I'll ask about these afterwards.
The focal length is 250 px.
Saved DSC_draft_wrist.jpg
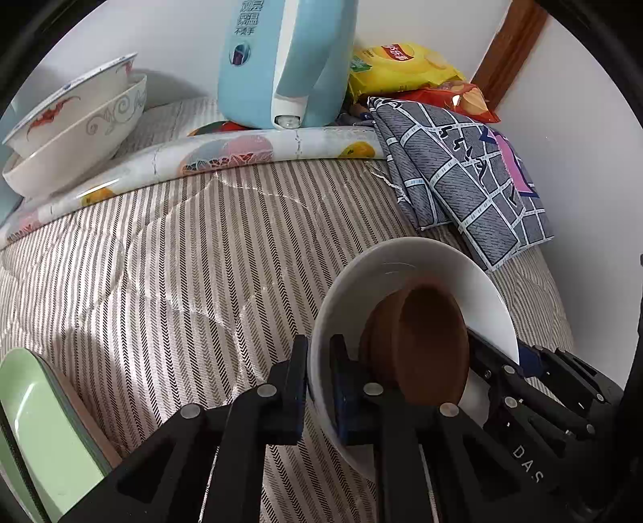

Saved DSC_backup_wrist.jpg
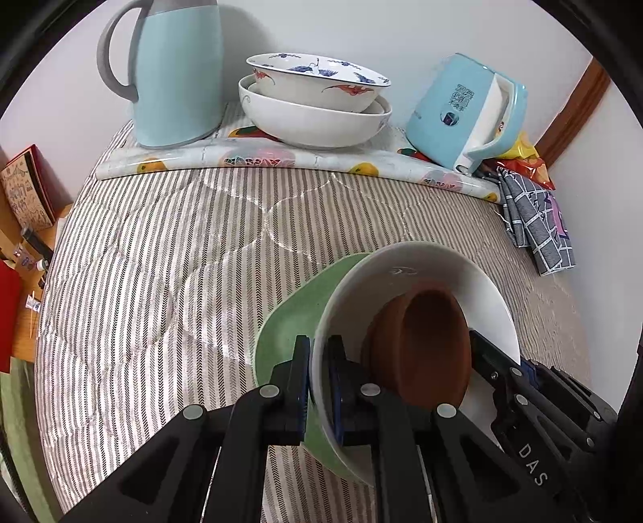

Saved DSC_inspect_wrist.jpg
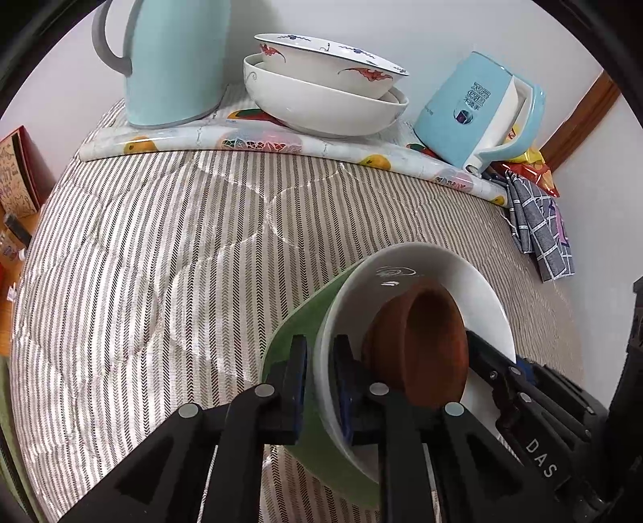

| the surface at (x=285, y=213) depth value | 19.4 cm. |
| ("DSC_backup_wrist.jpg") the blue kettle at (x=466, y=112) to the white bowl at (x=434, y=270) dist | 30.5 cm. |
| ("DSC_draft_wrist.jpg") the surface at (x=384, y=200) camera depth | 21.3 cm. |
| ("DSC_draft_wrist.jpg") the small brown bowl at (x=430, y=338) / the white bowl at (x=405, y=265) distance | 4.3 cm. |
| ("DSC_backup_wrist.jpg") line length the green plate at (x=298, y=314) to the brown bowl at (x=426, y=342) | 7.7 cm. |
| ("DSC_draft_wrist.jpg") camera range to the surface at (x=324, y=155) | 20.7 cm. |
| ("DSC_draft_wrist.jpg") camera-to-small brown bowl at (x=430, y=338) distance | 12.5 cm. |
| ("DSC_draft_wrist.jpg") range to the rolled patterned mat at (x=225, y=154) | 17.2 cm. |
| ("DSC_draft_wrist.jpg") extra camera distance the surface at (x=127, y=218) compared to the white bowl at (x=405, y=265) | 2.6 cm. |
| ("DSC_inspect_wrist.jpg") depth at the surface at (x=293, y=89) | 16.4 cm. |
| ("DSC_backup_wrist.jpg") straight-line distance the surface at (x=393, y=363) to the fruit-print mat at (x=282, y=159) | 23.2 cm. |
